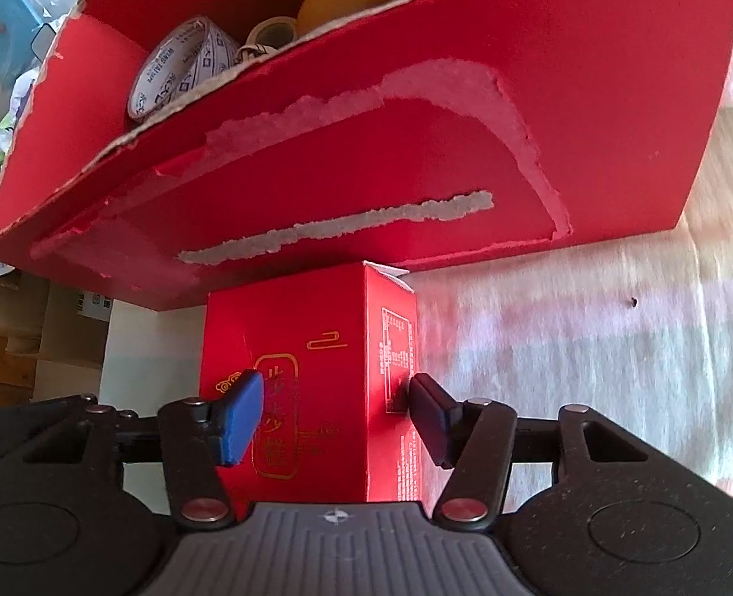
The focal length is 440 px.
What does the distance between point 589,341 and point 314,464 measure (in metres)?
0.11

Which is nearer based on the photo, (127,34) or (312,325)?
(312,325)

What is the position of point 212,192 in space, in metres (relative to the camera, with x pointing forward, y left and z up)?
(0.115, 0.042, 0.029)

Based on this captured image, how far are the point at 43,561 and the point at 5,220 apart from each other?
214 mm

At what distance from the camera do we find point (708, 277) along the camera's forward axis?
131mm

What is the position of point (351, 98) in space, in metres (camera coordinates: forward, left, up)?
(0.081, 0.003, 0.039)

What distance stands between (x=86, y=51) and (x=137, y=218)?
0.20 meters

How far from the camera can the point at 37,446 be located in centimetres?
6.3

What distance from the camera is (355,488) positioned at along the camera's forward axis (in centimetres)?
12.3

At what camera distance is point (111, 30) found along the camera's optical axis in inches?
9.25

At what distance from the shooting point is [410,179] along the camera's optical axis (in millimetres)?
112

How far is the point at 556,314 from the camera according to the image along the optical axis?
0.16 m

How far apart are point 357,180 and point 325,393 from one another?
63 mm

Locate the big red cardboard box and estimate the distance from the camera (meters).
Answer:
(397, 126), 0.090 meters

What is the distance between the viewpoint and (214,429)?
3.73 inches

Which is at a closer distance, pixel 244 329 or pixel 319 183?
pixel 319 183

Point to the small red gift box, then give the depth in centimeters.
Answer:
[314,393], 13.4 centimeters

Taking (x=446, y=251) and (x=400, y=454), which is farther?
(x=446, y=251)

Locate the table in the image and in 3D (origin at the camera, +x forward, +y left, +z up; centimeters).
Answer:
(634, 363), at (14.1, -9.9, -2.5)

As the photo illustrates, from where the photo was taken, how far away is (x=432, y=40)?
6.5cm
